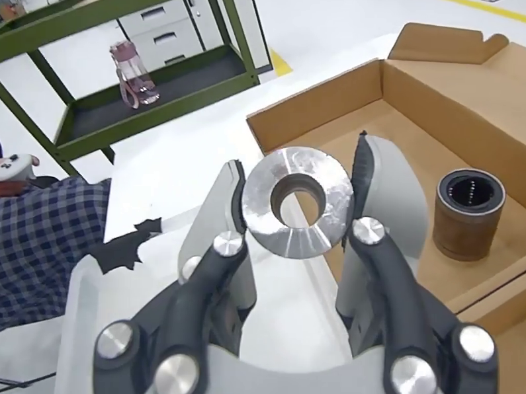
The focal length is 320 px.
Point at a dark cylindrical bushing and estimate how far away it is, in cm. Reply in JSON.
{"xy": [462, 212], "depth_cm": 24.5}
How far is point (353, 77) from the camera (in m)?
0.455
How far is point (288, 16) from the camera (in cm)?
280.2
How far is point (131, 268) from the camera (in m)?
0.284
